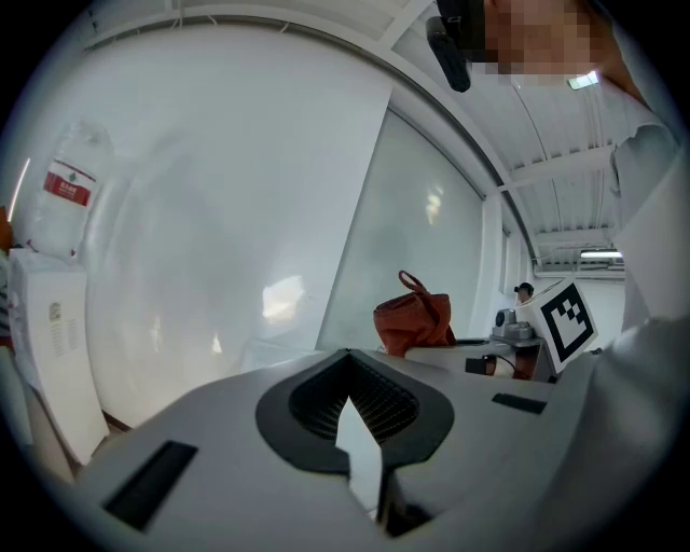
### Under 300 millimeters from the camera, pixel x=306, y=163?
1: No
2: Yes
1

### Depth to pixel x=206, y=266, please.
1: 162 millimeters
2: 443 millimeters
3: 268 millimeters
2

### closer one? pixel x=389, y=272 / pixel x=224, y=177
1: pixel x=389, y=272
2: pixel x=224, y=177
2

